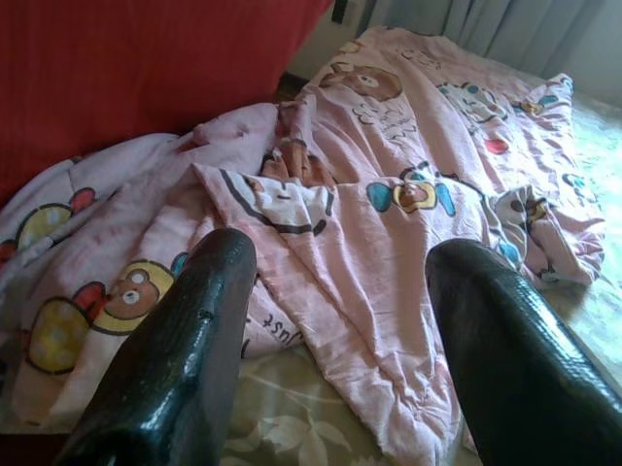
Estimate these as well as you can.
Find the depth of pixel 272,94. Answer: Estimated at 76.9 centimetres.
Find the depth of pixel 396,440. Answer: Estimated at 37.0 centimetres.
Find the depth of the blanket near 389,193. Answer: Estimated at 53.5 centimetres.
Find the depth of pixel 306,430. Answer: Estimated at 38.9 centimetres.
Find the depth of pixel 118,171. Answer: Estimated at 47.4 centimetres.
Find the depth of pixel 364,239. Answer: Estimated at 49.5 centimetres.
